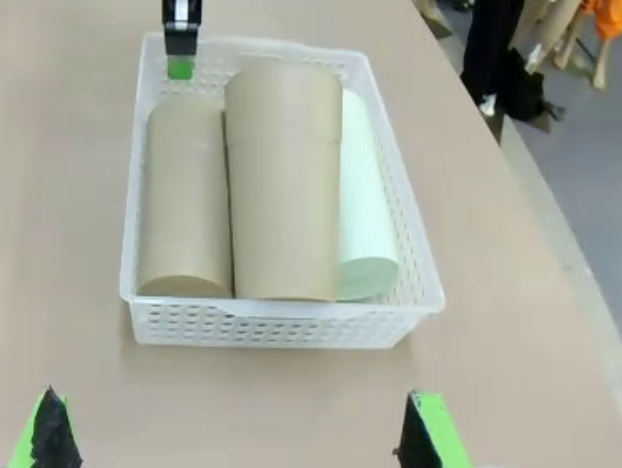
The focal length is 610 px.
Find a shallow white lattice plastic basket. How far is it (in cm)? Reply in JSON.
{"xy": [163, 320], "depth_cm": 38.6}
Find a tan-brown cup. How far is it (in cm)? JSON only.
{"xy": [185, 229], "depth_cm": 39.3}
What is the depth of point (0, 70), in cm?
59.2
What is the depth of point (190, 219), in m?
0.397
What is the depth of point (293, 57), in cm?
54.3
